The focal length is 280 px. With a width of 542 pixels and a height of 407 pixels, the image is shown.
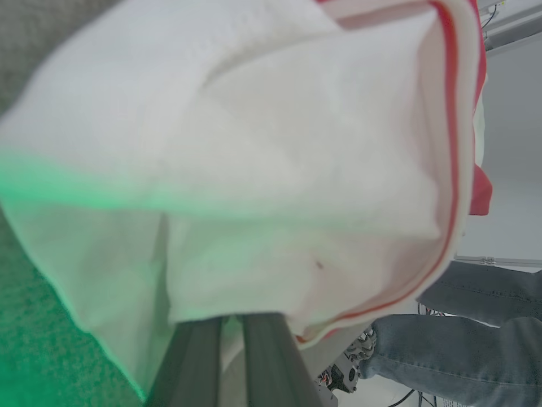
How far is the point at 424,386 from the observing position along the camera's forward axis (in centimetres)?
63.0

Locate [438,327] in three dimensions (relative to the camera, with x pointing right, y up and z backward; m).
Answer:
(0.364, -0.271, -0.649)

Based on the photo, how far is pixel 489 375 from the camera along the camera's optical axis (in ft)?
1.837

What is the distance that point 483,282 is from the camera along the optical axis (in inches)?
33.59

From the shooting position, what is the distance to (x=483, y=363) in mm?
574

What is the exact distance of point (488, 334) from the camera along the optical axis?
595 mm

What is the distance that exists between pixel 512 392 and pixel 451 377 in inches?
3.87

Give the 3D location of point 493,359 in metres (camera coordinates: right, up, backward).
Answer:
(0.423, -0.297, -0.566)

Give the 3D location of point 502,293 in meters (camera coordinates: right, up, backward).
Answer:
(0.622, -0.243, -0.810)

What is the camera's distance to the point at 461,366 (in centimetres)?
59.1

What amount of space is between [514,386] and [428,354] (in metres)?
0.145

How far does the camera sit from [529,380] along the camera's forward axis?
0.521m

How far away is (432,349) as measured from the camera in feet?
2.072

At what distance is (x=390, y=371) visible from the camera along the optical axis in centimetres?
67.1
